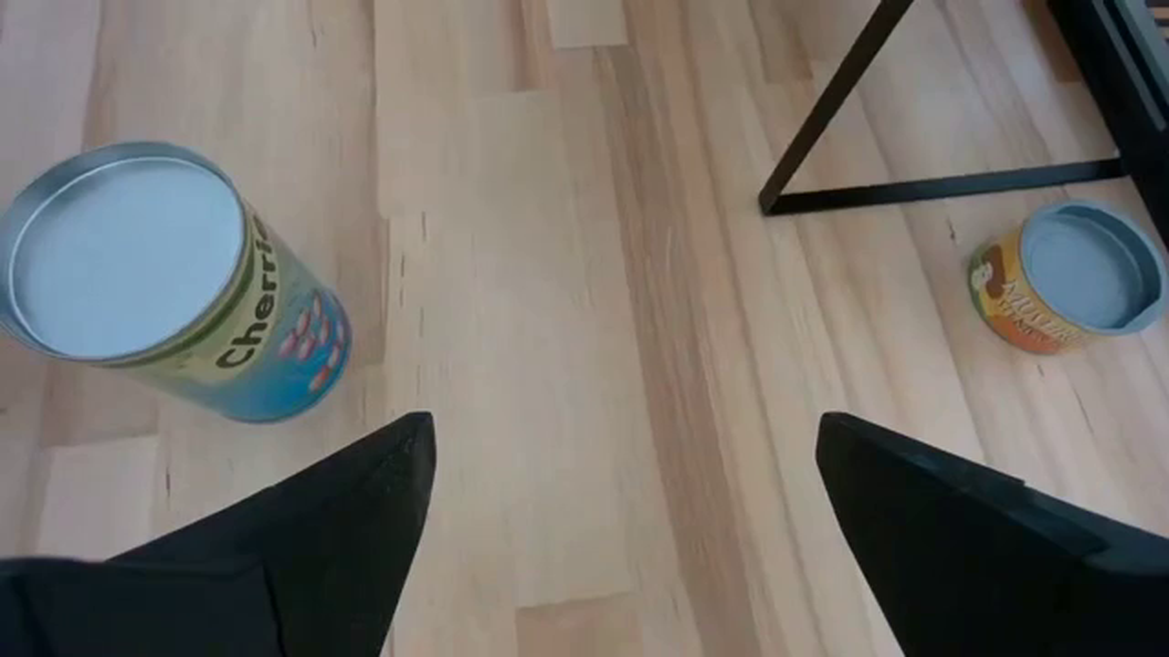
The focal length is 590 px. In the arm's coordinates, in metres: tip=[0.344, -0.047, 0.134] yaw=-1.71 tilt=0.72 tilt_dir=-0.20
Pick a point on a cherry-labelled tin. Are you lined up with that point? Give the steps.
Cherry-labelled tin: pixel (157, 274)
Spot straight below the gripper: (586, 502)
Error right in the image ≈ -0.124 m
Error up in the image ≈ 0.051 m
Image right, in the arm's axes = (cos(yaw), sin(yaw)) = (cos(-1.71), sin(-1.71)) = (-0.139, -0.990)
Image up, in the arm's axes = (-sin(yaw), cos(yaw)) = (0.990, -0.139)
Move = error right × image right + error up × image up = -0.124 × (-0.139, -0.990) + 0.051 × (0.990, -0.139) = (0.068, 0.116) m
New position = tip + move = (0.344, -0.047) + (0.068, 0.116) = (0.412, 0.069) m
Length of the move = √(0.068² + 0.116²) = 0.134 m
Lined up (within 0.02 m)? 0.134 ≥ 0.02, so no
